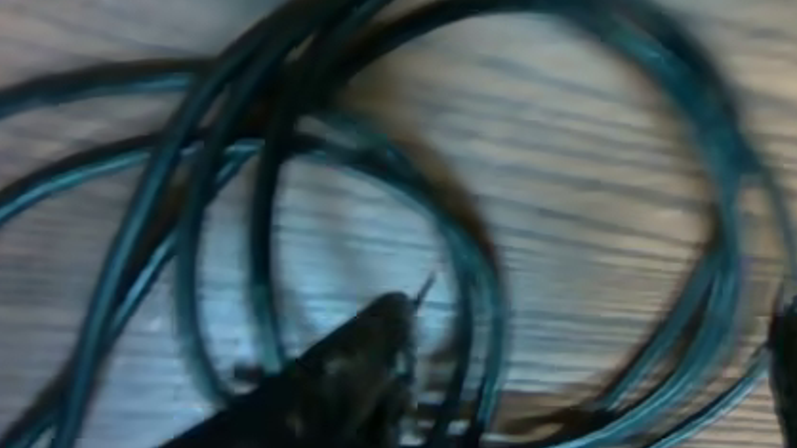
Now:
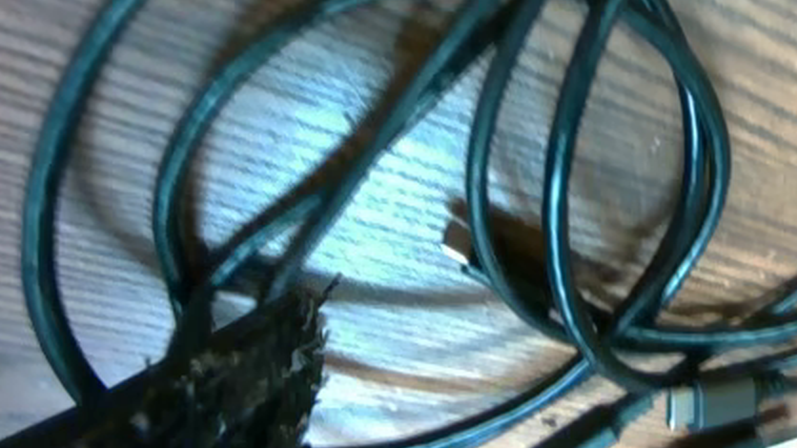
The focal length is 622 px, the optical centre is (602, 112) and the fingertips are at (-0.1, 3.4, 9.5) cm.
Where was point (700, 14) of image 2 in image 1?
[426, 139]
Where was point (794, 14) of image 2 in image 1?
[517, 119]
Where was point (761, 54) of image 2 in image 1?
[500, 162]
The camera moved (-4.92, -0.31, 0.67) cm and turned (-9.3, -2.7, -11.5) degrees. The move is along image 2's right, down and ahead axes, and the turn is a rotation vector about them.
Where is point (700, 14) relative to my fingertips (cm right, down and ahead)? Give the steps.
Match in image 1: (426, 139)
Lens distortion: small
Corrected for the turn = (426, 139) rotated by (9.3, 2.7, 11.5) degrees = (464, 6)
Shift in x = 464 - 700 = -236 px
Pixels from centre = 464 - 602 = -138 px
Depth = (focal length * move right - pixels from centre * move ahead) / shift = (622 * (-4.92) - (-138) * 0.67) / (-236) = (-3060.24 - (-92.46)) / (-236) = -2967.78 / (-236) = 12.6 cm
Right of the camera = (x - centre x) * depth / focal length = (700 - 602) * 12.6 / 622 = 2.0 cm
Down from the camera = (y - centre y) * depth / focal length = (14 - 112) * 12.6 / 622 = -2.0 cm
From the fingertips = (right, down, depth) - fingertips = (2.0, -2.0, 12.6) - (-0.1, 3.4, 9.5) = (2.1, -5.4, 3.1) cm
Between the fingers? no
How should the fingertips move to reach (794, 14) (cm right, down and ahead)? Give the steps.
Match in image 1: (517, 119)
Lens distortion: small
Corrected for the turn = (517, 119) rotated by (9.3, 2.7, 11.5) degrees = (556, 4)
Shift in x = 556 - 794 = -238 px
Pixels from centre = 556 - 602 = -46 px
Depth = (focal length * move right - pixels from centre * move ahead) / shift = (622 * (-4.92) - (-46) * 0.67) / (-238) = (-3060.24 - (-30.82)) / (-238) = -3029.42 / (-238) = 12.7 cm
Right of the camera = (x - centre x) * depth / focal length = (794 - 602) * 12.7 / 622 = 3.9 cm
Down from the camera = (y - centre y) * depth / focal length = (14 - 112) * 12.7 / 622 = -2.0 cm
From the fingertips = (right, down, depth) - fingertips = (3.9, -2.0, 12.7) - (-0.1, 3.4, 9.5) = (4.0, -5.4, 3.2) cm
Between the fingers? no
